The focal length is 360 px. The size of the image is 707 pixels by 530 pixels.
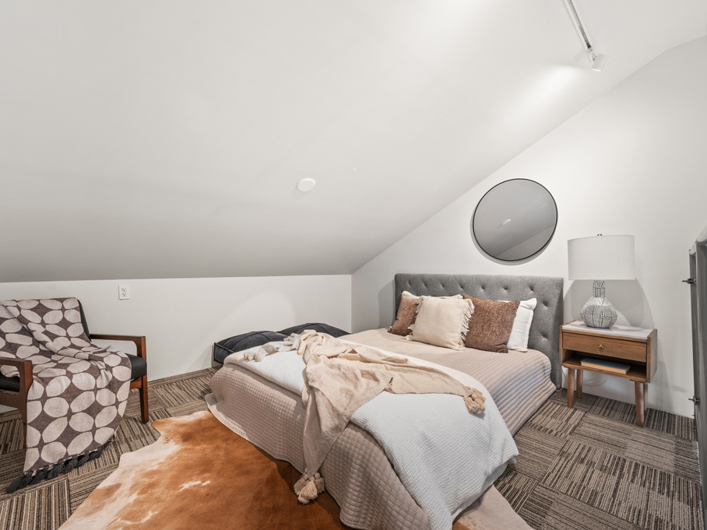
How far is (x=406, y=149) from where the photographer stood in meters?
2.70

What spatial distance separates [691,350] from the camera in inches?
98.0

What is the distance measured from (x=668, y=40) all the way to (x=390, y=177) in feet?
6.81

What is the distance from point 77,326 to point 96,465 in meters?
1.07

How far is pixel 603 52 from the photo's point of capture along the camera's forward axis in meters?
2.39

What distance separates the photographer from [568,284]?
302 centimetres

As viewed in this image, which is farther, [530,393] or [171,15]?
[530,393]

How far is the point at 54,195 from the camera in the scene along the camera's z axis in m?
2.01

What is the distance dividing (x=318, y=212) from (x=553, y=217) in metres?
1.99

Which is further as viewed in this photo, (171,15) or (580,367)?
(580,367)

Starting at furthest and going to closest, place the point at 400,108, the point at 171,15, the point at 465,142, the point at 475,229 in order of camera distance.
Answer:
the point at 475,229 > the point at 465,142 > the point at 400,108 > the point at 171,15

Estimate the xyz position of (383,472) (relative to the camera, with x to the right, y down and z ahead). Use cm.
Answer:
(12, 81, 143)

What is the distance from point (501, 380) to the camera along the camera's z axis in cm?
222

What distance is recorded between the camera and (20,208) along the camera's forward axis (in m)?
2.03

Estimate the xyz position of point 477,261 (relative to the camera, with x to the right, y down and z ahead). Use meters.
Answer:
(1.22, -0.03, 3.57)

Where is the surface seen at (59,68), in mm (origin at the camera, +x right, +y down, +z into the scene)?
(-1164, -778, 1438)

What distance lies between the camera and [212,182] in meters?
2.33

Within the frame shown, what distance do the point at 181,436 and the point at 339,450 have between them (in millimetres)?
1215

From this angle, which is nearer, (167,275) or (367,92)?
(367,92)

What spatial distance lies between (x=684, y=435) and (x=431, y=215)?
2594mm

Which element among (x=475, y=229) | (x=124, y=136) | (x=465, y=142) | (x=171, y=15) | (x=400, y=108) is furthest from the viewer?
(x=475, y=229)

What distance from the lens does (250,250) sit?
11.0 feet

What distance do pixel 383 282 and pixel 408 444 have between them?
305cm
